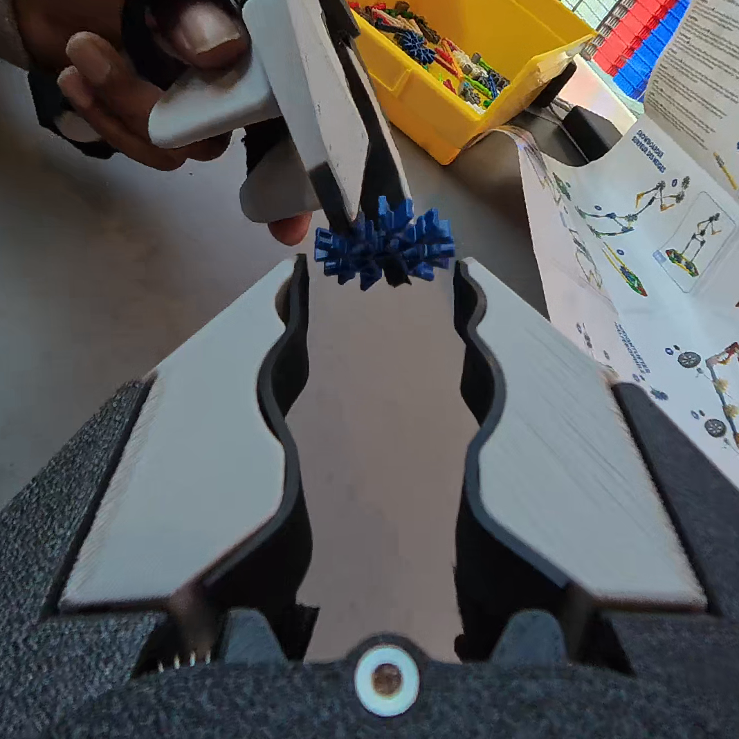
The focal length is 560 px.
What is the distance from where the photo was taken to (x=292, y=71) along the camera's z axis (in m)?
0.131

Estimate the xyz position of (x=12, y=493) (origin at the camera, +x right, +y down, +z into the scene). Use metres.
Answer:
(-0.102, 0.034, 0.168)

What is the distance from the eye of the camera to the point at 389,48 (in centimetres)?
37.6

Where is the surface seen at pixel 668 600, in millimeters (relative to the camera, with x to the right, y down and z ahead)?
(34, 26, 64)

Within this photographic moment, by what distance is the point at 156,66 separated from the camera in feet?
0.533

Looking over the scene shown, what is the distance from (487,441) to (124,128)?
186 mm

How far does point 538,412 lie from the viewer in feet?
0.290

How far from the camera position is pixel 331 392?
24.4 centimetres

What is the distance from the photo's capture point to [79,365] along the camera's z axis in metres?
0.197

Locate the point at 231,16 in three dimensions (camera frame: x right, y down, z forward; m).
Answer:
(-0.038, -0.099, 0.148)

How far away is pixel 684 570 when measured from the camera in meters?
0.067

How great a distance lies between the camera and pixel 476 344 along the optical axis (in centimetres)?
10.3

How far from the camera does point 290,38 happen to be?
131 mm
